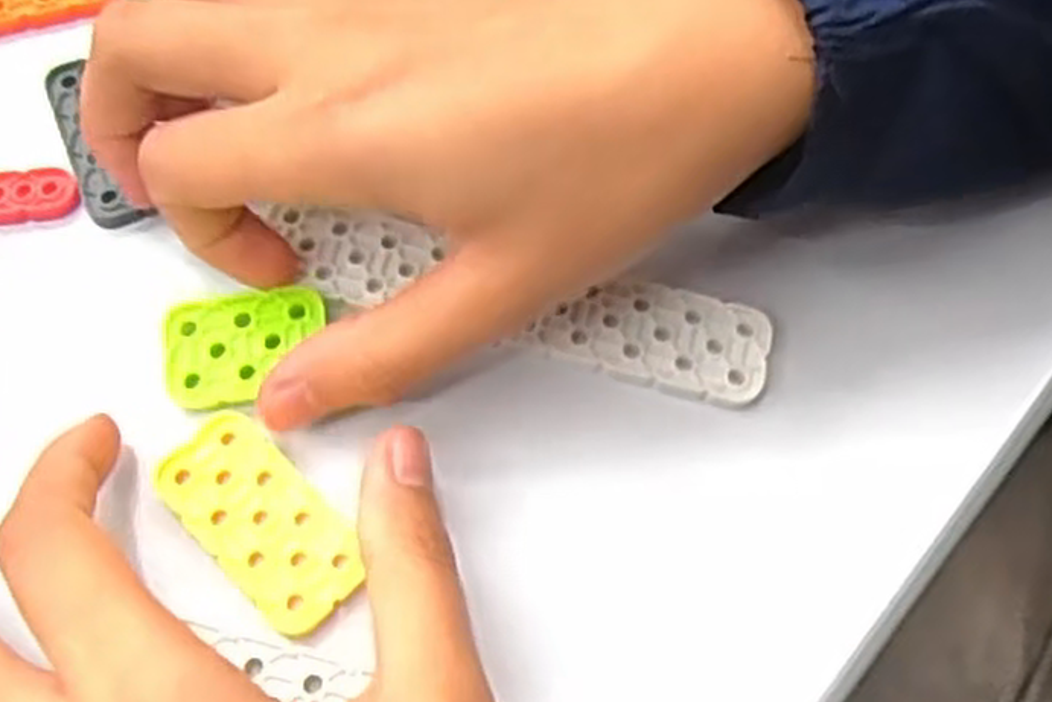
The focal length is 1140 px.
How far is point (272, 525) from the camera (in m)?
0.245
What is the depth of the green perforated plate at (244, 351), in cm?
26.3
